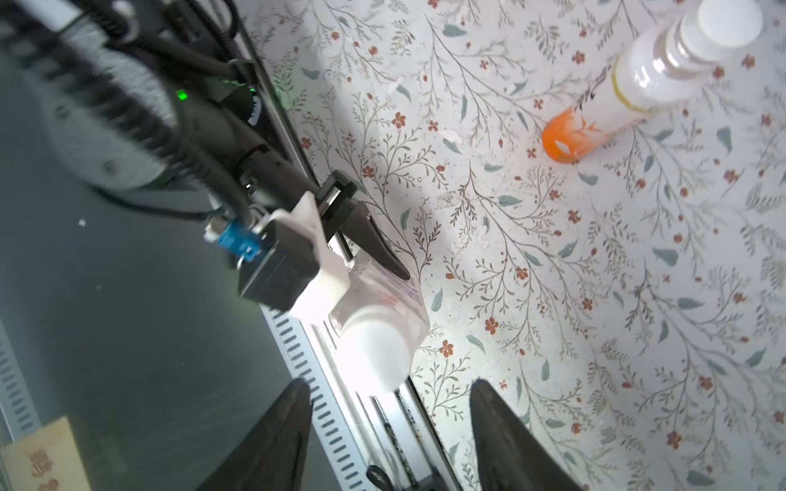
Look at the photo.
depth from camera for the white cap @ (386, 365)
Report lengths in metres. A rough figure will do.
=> About 0.17m.
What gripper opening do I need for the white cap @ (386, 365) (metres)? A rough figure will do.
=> About 0.05m.
